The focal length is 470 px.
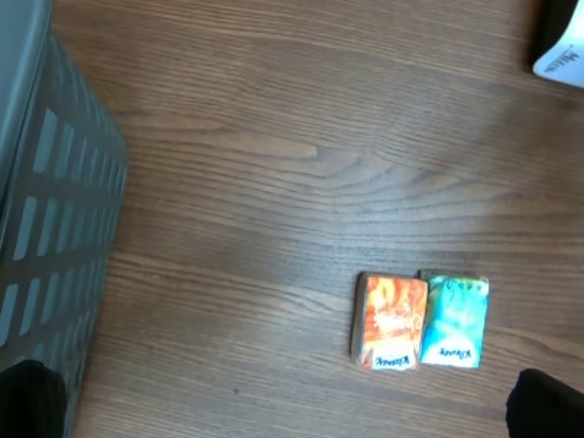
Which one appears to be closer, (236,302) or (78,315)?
(78,315)

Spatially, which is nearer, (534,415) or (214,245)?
(534,415)

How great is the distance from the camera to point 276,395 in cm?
40.0

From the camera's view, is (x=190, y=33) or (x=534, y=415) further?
(x=190, y=33)

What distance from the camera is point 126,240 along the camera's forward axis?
39.6 centimetres

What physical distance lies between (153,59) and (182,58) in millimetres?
25

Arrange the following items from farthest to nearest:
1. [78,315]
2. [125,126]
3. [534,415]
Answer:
[125,126] > [78,315] > [534,415]

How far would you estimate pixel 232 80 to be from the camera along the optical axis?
1.333 ft

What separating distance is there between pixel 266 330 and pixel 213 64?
234 mm

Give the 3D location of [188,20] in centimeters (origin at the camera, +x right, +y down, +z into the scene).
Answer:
(-9.0, -17.2, 40.6)

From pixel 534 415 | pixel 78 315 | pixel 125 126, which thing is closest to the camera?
pixel 534 415

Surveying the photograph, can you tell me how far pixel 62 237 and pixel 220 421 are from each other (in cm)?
23.6

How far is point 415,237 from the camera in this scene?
0.41m

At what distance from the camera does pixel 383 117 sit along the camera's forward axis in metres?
0.41

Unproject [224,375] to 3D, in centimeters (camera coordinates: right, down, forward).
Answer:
(-5.8, 13.3, 39.8)

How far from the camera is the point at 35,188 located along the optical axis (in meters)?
0.18

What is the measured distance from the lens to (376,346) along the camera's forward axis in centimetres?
37.6

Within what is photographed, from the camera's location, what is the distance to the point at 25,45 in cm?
11.6

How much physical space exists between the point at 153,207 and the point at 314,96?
16.8 centimetres

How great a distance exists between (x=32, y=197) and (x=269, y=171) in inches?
9.45

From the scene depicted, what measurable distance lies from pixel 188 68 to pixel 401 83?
0.609 feet

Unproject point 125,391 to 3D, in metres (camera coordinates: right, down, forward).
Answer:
(-0.142, 0.146, 0.392)

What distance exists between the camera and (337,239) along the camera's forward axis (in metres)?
0.41
